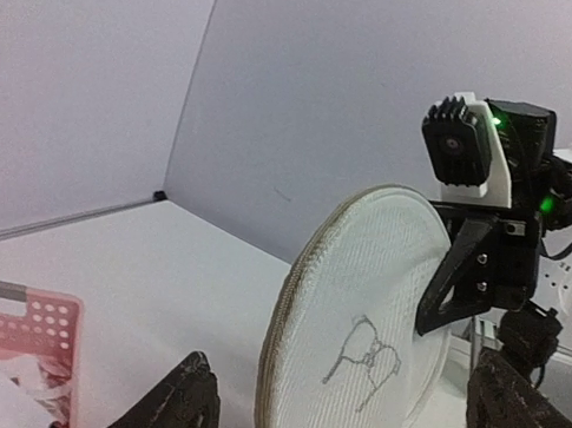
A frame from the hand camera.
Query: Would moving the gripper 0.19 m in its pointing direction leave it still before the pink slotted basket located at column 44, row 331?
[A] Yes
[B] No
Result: [B] No
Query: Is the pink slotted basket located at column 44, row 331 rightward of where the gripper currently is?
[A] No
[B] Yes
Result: [A] No
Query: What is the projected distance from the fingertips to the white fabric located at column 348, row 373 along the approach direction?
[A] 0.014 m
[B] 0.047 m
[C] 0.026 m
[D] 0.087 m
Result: [B] 0.047 m
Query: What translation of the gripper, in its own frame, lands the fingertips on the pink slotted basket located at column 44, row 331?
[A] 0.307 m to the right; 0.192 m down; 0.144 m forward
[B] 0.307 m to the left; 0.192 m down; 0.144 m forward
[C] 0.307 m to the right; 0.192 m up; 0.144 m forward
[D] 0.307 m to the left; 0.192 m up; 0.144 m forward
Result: [B] 0.307 m to the left; 0.192 m down; 0.144 m forward
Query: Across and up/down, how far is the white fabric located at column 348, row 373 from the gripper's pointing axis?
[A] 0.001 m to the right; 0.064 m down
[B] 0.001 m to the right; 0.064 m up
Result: [A] 0.001 m to the right; 0.064 m down
